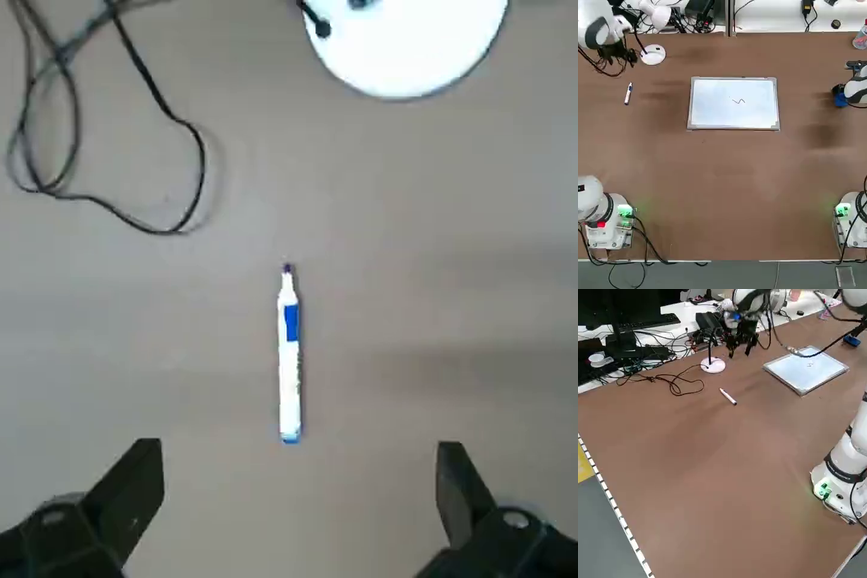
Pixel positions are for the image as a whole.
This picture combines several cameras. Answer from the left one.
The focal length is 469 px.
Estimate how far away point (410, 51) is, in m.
0.319
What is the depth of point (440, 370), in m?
0.345
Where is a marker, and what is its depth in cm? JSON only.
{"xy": [290, 374], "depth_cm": 35.6}
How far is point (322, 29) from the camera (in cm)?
32.2
